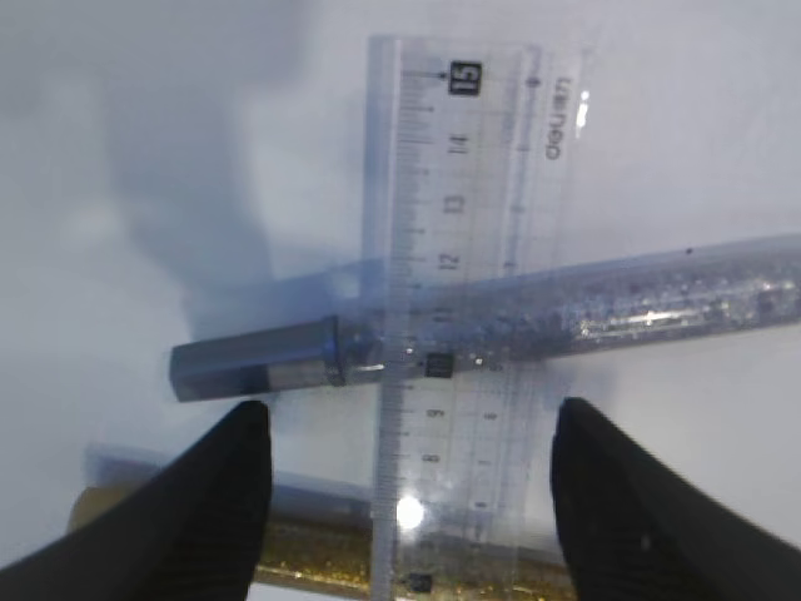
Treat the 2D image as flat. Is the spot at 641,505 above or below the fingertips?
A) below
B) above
A
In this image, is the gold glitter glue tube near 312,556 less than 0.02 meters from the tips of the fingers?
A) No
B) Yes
A
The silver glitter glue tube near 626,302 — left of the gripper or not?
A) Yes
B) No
B
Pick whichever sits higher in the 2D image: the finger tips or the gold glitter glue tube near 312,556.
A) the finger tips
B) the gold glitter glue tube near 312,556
A
